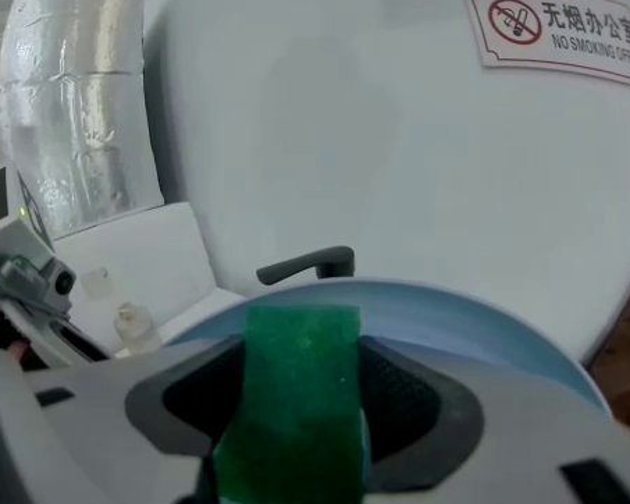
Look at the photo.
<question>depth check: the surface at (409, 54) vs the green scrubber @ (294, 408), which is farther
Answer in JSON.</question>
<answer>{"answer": "surface at (409, 54)"}</answer>
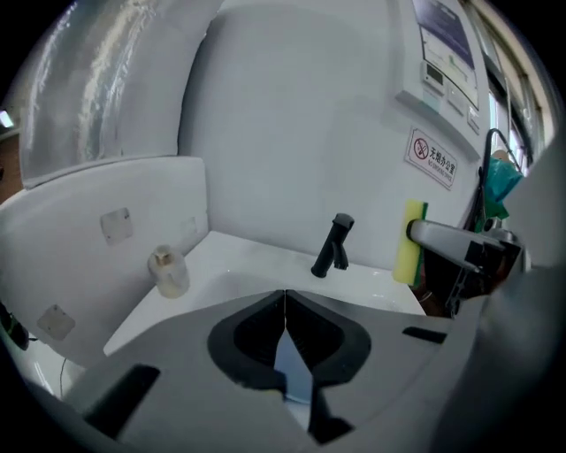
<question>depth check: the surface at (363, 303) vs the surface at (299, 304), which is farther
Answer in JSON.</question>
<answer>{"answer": "surface at (363, 303)"}</answer>
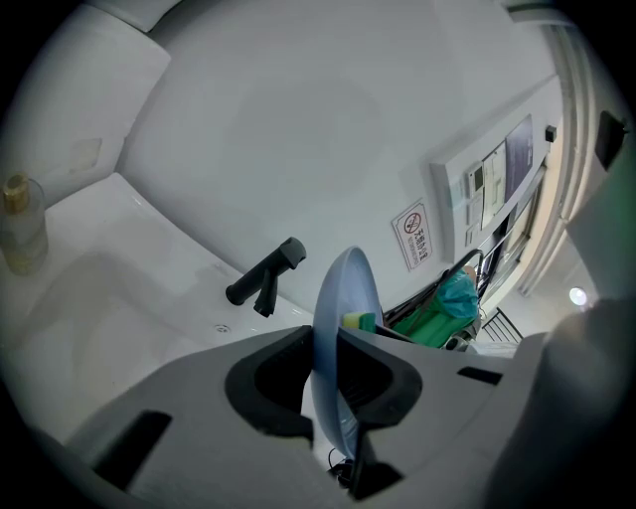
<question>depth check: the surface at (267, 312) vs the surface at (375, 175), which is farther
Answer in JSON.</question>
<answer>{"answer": "surface at (375, 175)"}</answer>
